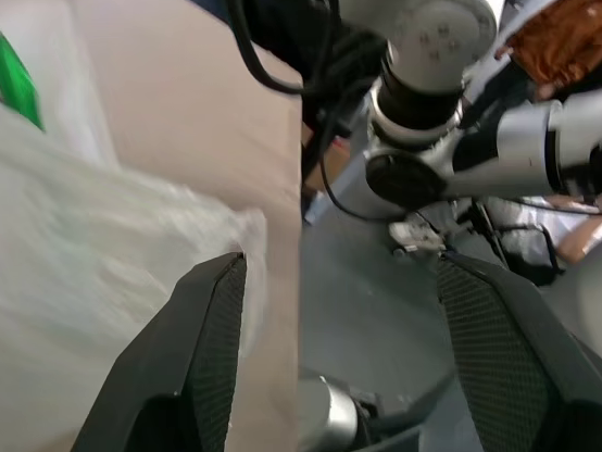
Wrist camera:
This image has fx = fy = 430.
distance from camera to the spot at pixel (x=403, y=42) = 25.5 cm
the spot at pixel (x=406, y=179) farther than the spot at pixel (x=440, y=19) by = 12.6 cm
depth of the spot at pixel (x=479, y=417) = 8.0 cm
